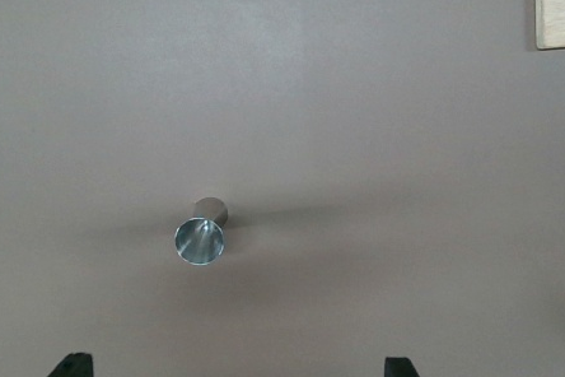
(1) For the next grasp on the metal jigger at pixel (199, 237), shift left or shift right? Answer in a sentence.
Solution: To line up with the metal jigger at pixel (199, 237), the gripper must shift left.
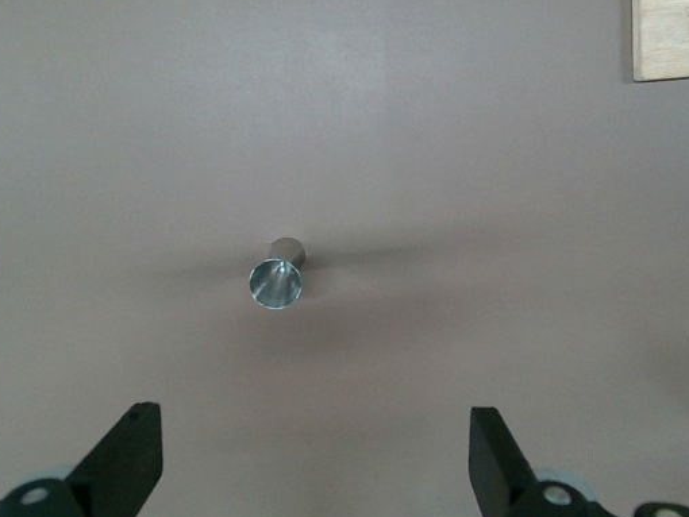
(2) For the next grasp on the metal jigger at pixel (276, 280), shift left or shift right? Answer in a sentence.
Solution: To line up with the metal jigger at pixel (276, 280), the gripper must shift left.
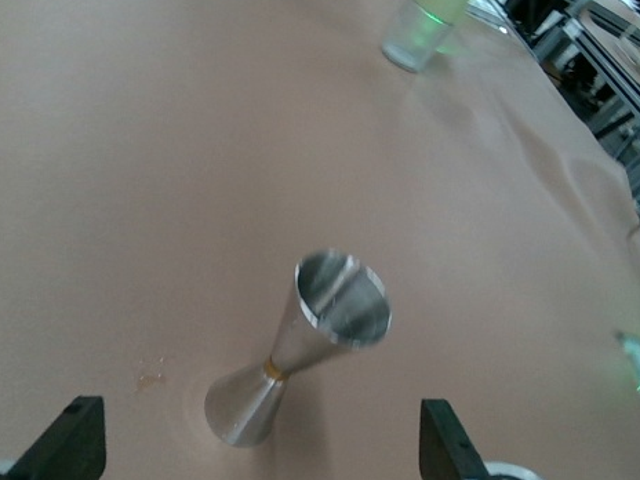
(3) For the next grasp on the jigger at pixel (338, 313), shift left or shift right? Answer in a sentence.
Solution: To line up with the jigger at pixel (338, 313), the gripper must shift right.
